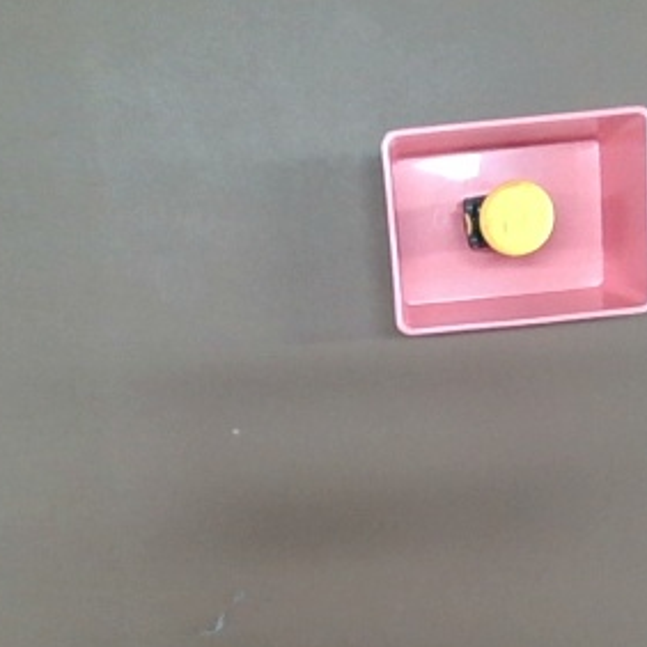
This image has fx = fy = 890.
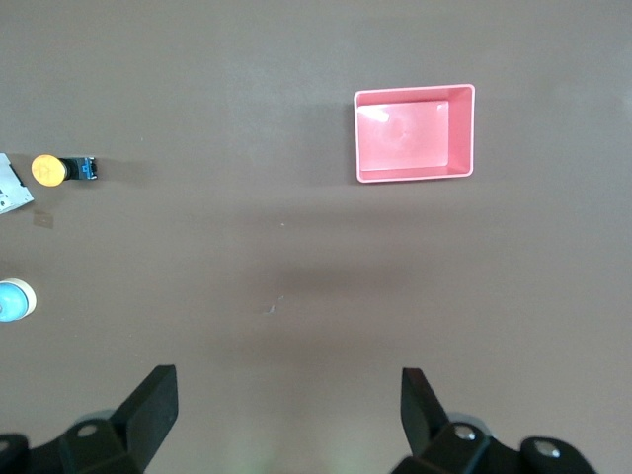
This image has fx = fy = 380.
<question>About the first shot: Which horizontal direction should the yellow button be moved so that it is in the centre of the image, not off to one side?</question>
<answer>left</answer>
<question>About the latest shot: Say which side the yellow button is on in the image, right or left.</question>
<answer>left</answer>
